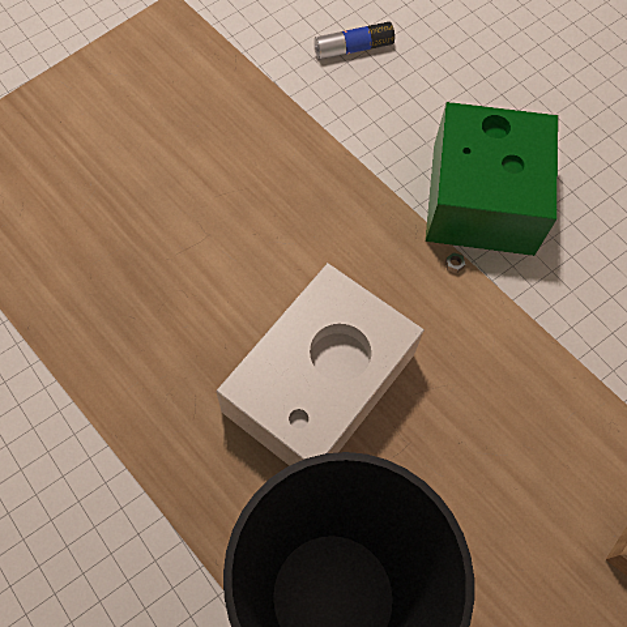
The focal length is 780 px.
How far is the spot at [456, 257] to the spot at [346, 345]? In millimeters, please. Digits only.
92
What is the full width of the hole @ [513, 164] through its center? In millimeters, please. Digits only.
12
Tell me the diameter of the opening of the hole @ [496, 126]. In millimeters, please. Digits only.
16
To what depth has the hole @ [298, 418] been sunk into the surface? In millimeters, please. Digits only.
6
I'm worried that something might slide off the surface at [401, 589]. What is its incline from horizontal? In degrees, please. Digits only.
83
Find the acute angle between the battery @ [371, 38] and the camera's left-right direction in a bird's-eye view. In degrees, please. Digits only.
16
